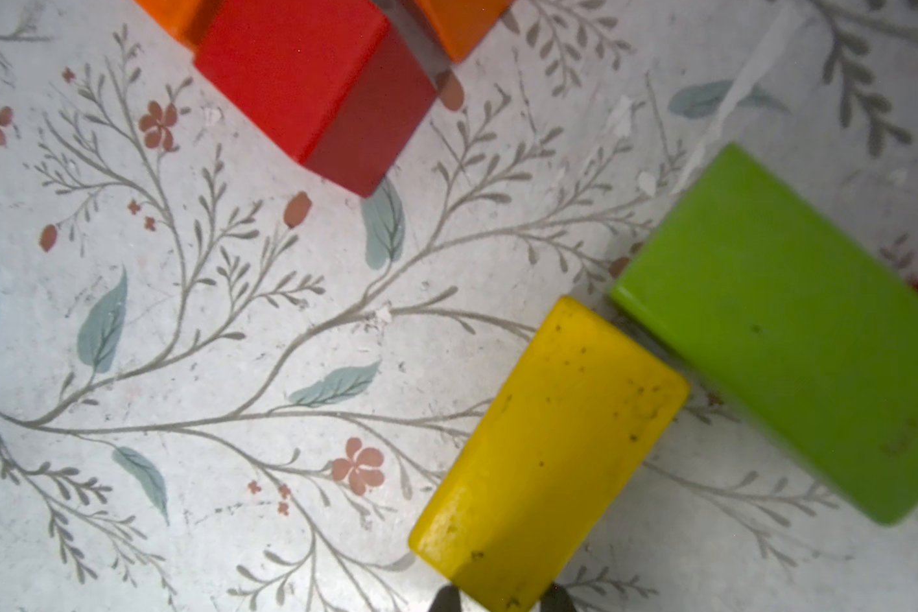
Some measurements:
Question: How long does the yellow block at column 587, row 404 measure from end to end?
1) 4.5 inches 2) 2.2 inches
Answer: 2) 2.2 inches

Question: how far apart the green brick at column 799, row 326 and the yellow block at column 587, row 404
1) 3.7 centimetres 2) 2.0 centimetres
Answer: 1) 3.7 centimetres

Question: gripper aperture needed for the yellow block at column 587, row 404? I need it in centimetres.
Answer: 2.8 centimetres.

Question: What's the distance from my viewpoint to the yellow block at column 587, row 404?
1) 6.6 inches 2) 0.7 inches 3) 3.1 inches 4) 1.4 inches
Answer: 3) 3.1 inches

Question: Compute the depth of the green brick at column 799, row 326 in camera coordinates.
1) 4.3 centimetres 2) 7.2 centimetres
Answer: 2) 7.2 centimetres

